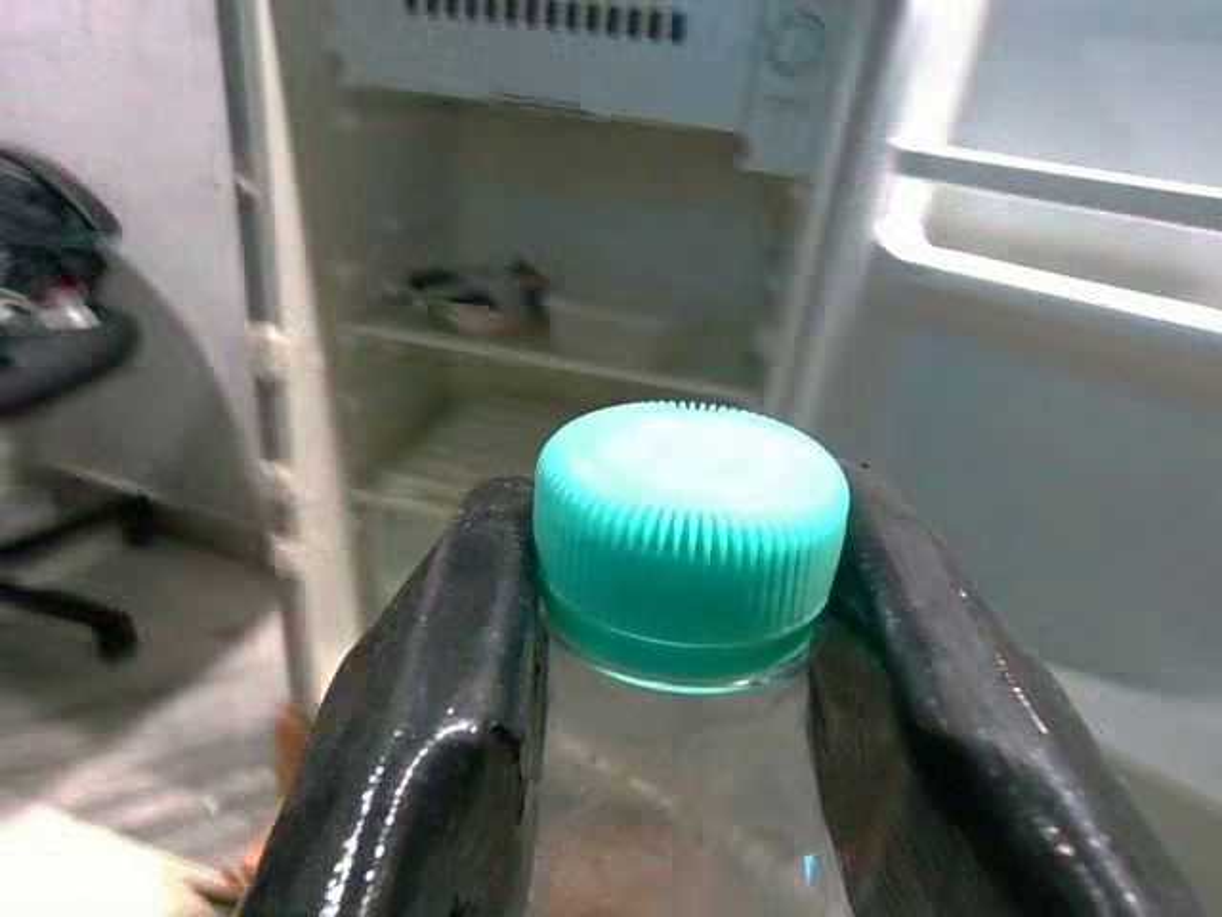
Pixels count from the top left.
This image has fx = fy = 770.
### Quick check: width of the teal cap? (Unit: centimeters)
about 2.8 centimetres

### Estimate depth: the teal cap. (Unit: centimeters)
about 6.5 centimetres

